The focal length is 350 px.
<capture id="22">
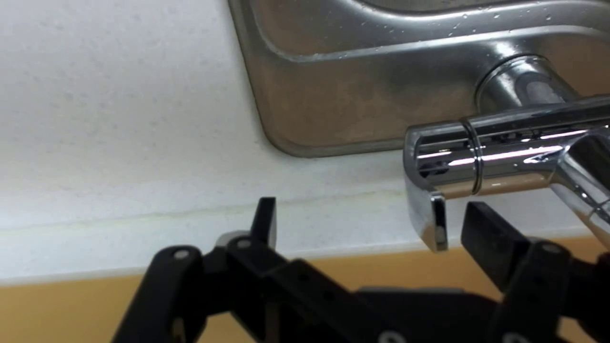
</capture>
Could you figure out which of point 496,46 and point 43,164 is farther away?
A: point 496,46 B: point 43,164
B: point 43,164
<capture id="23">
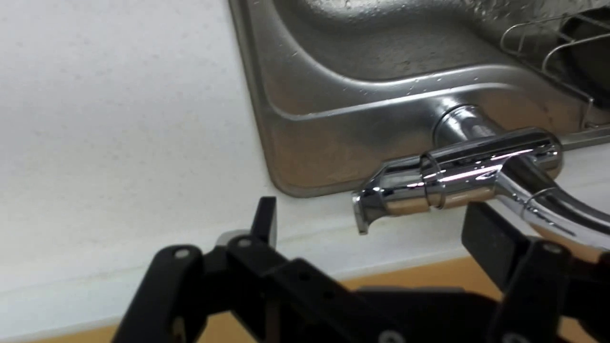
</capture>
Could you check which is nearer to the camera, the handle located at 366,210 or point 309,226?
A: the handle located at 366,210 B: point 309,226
A: the handle located at 366,210
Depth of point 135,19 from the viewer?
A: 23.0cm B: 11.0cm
A: 23.0cm
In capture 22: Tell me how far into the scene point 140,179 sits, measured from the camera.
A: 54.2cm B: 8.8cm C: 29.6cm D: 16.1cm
C: 29.6cm
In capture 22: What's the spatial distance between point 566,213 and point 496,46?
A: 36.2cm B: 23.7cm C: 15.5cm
C: 15.5cm
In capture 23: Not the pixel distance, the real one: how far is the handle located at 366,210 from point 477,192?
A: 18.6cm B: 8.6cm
B: 8.6cm
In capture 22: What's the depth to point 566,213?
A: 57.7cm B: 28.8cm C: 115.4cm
B: 28.8cm
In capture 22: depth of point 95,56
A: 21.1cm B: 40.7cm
A: 21.1cm
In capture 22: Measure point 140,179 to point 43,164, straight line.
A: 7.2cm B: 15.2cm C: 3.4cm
A: 7.2cm
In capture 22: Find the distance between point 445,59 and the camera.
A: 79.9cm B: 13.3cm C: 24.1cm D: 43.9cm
C: 24.1cm
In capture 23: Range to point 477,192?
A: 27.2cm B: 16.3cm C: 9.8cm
A: 27.2cm
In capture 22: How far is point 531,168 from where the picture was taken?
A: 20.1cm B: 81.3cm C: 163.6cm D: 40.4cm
A: 20.1cm
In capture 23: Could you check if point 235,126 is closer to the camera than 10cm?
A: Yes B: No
B: No
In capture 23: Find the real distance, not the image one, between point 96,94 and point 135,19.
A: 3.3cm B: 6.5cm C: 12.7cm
B: 6.5cm
